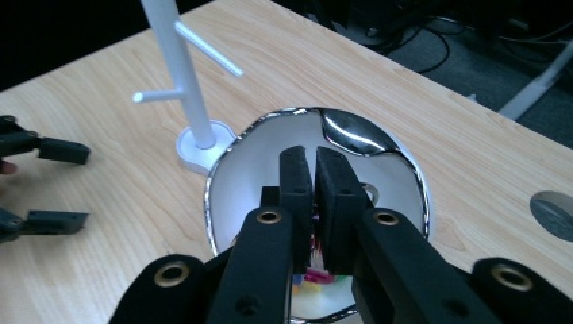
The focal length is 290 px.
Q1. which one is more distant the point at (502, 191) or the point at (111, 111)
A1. point at (111, 111)

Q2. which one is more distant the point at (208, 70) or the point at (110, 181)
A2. point at (208, 70)

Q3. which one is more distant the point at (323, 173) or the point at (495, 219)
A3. point at (495, 219)

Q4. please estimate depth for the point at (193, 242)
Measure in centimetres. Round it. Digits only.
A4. 25

